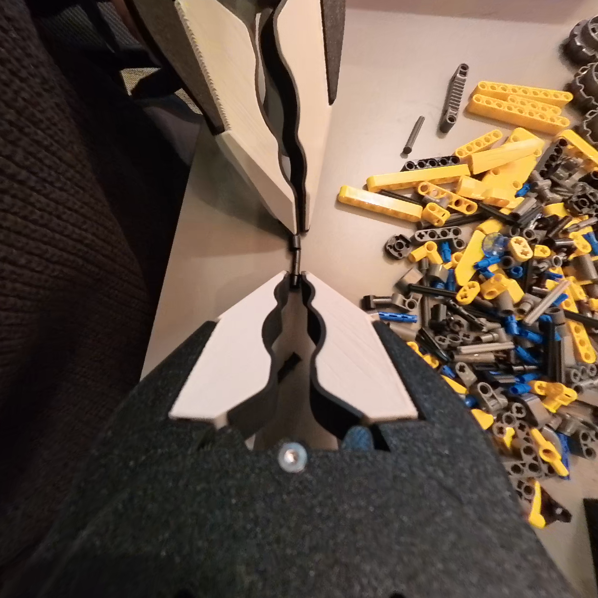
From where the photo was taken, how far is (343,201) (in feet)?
0.54

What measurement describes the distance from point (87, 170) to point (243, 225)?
8.2 centimetres

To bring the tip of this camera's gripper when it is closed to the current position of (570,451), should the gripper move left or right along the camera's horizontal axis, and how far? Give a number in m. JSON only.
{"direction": "right", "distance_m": 0.156}

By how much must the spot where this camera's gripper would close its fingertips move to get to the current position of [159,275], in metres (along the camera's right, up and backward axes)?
(-0.094, 0.001, -0.016)

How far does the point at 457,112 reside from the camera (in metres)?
0.18

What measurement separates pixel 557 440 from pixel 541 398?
0.02 metres

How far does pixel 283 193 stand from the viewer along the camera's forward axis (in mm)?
134

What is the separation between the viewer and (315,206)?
16.7 centimetres

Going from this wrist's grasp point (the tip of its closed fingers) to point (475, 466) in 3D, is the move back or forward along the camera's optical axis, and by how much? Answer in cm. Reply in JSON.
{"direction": "back", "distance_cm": 9.8}

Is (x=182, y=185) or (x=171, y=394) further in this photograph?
(x=182, y=185)

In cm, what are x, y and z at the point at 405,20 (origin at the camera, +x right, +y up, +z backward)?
(8.6, 22.4, -20.2)

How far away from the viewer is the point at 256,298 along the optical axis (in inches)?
4.32

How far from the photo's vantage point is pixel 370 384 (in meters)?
0.07

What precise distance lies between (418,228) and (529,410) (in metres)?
0.12

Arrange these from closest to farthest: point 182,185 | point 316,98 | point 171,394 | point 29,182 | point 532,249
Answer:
point 171,394
point 29,182
point 316,98
point 532,249
point 182,185

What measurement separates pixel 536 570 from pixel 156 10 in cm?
17.7

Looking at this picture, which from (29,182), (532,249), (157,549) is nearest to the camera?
(157,549)

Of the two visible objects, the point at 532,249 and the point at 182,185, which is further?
the point at 182,185

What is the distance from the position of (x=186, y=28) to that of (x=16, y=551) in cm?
27.6

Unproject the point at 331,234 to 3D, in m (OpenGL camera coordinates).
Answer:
(0.021, 0.042, -0.164)

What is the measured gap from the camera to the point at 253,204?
0.17m

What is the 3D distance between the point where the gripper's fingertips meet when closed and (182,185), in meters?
0.13

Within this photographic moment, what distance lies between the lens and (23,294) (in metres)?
0.10

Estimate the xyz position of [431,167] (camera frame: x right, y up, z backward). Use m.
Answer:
(0.089, 0.088, -0.169)

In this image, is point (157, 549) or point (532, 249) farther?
point (532, 249)

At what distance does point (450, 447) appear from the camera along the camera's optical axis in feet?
0.19

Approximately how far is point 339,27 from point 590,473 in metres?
0.27
